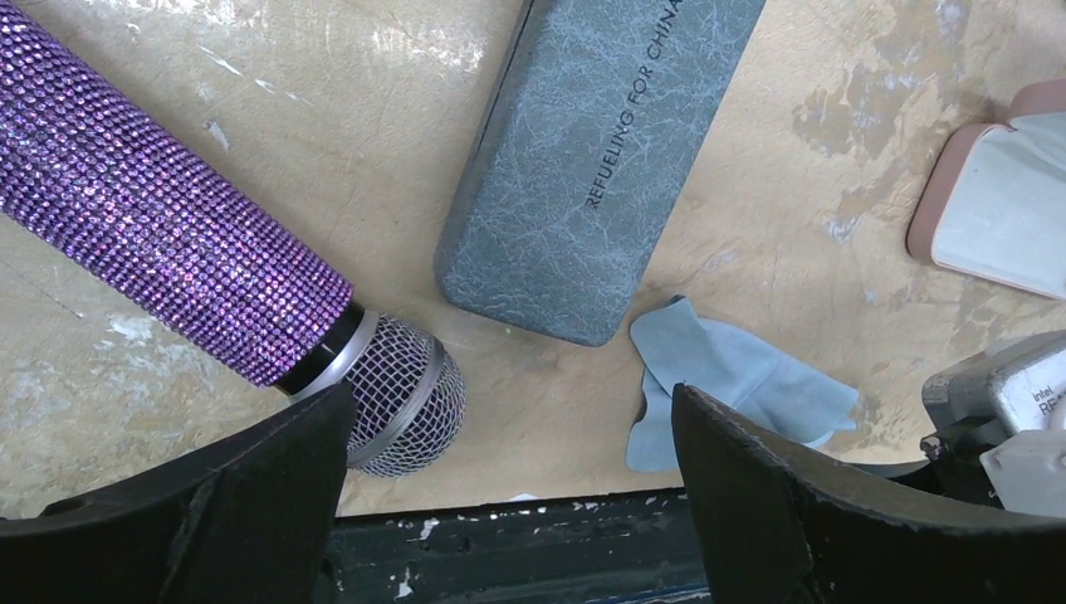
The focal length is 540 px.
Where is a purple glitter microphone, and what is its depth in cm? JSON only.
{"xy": [108, 189], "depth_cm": 12.6}
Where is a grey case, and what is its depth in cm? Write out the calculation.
Pixel: (620, 66)
Opposite edges: (487, 108), (685, 180)
Size in pixels = √((685 − 487)² + (180 − 108)²) = 211 px
Actual size ≈ 6.8 cm
Depth = focal length × actual size / size in pixels = 540 × 6.8 / 211 = 17.4 cm
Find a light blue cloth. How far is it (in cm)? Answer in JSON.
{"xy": [700, 352], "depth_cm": 23.5}
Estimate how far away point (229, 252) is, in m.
0.139
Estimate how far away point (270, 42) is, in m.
0.158
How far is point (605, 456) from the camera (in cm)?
25.4
